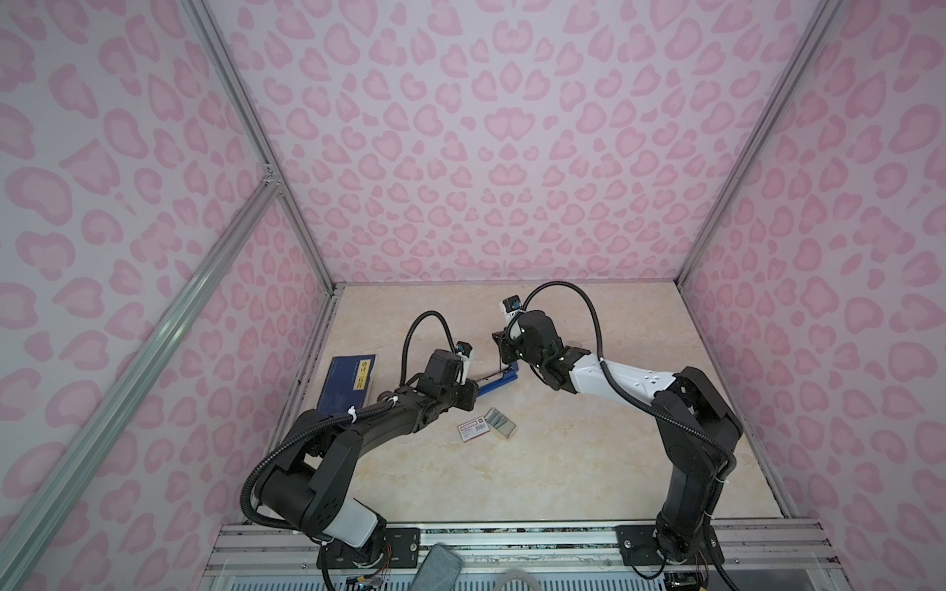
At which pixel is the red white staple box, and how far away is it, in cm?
(469, 430), 89.9 cm
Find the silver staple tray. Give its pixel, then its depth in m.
(494, 416), 0.927 m
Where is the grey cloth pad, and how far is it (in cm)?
(440, 561), 70.5 cm
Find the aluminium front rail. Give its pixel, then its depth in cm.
(797, 544), 76.9 cm
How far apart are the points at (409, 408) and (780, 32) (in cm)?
104.3
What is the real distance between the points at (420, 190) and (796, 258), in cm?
92.3
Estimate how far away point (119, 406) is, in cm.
52.6
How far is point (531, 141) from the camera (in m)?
0.91
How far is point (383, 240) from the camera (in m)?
1.13
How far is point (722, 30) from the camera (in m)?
0.75
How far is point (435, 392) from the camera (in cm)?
71.4
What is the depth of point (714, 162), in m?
0.96
